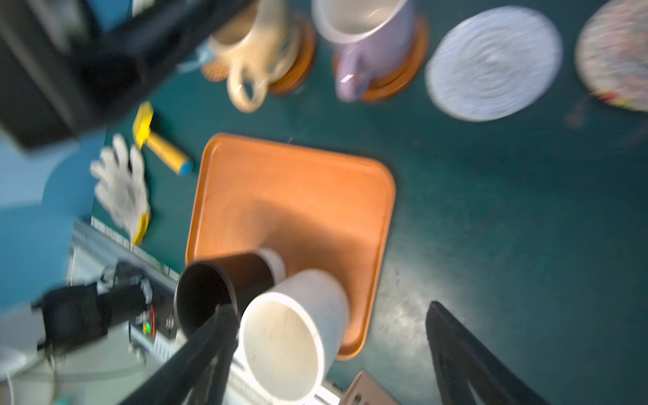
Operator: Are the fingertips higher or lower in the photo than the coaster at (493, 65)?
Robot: lower
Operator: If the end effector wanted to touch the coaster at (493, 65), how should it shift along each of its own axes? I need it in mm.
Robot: right by 171 millimetres, then up by 87 millimetres, then forward by 191 millimetres
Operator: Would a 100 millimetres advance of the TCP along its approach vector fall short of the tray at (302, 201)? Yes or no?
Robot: yes
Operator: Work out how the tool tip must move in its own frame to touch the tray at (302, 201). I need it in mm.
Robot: left by 28 millimetres, then down by 67 millimetres, then forward by 205 millimetres
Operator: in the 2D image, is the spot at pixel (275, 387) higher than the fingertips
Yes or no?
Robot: no
